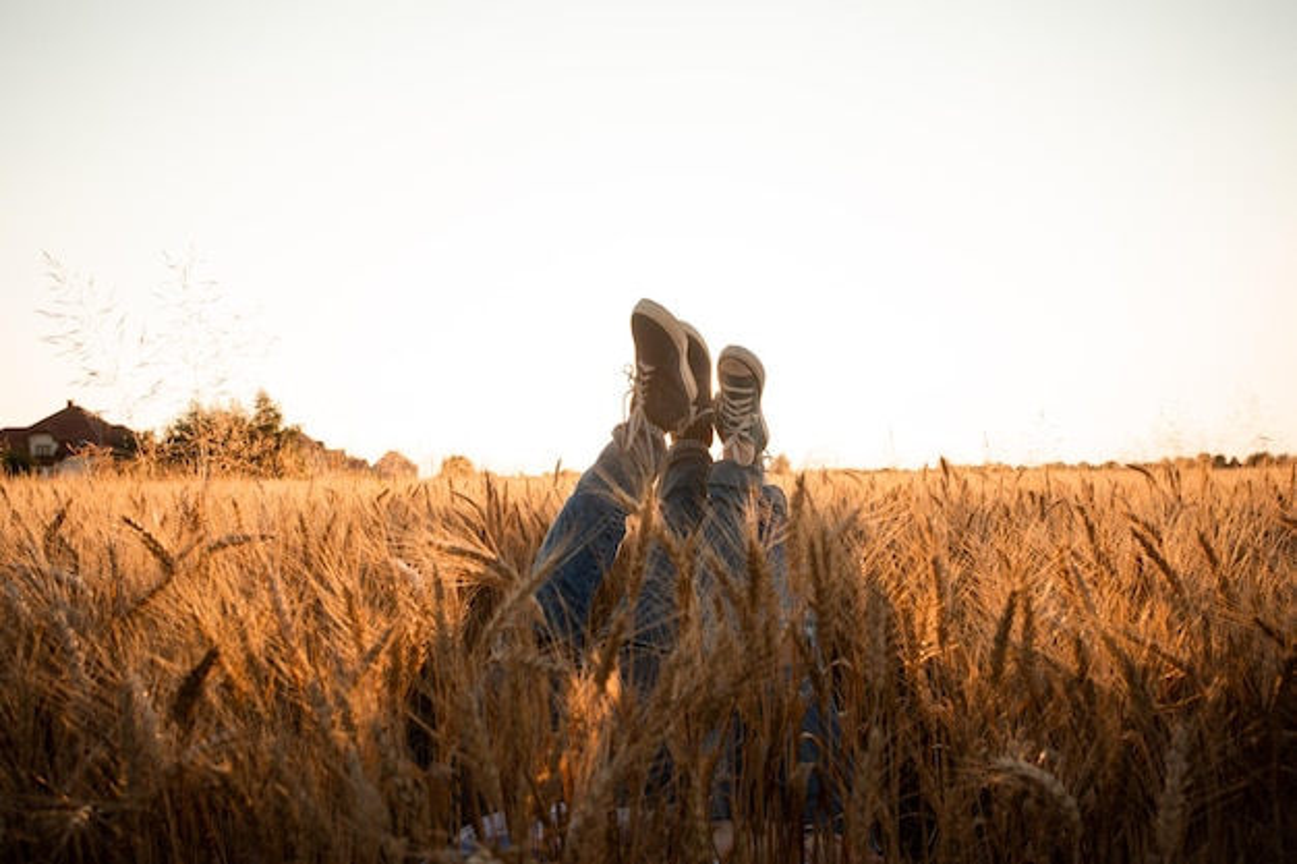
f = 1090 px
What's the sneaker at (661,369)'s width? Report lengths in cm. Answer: The estimated width of the sneaker at (661,369) is 10.2 cm.
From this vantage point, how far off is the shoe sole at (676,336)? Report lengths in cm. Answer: From where the picture was taken, the shoe sole at (676,336) is about 204.1 cm away.
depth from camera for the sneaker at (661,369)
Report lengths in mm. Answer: The z-distance from the camera to the sneaker at (661,369) is 2025 mm.
